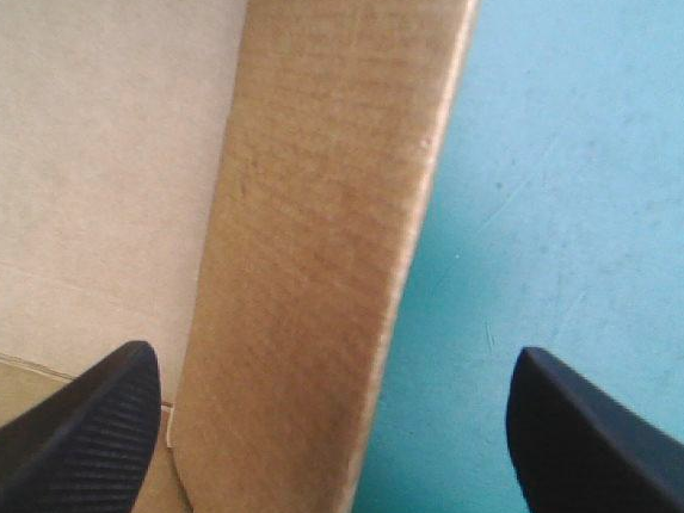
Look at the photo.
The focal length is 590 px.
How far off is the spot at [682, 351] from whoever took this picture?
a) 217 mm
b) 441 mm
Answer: a) 217 mm
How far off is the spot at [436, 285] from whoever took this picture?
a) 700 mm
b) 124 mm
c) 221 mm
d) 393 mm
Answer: c) 221 mm
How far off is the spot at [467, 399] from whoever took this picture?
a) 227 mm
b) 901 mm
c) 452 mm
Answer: a) 227 mm
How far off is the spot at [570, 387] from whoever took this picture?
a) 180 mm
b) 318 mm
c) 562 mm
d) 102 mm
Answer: d) 102 mm
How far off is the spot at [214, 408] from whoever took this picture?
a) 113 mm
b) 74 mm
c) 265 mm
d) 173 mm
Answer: d) 173 mm
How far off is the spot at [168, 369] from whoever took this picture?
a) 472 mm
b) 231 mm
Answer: b) 231 mm
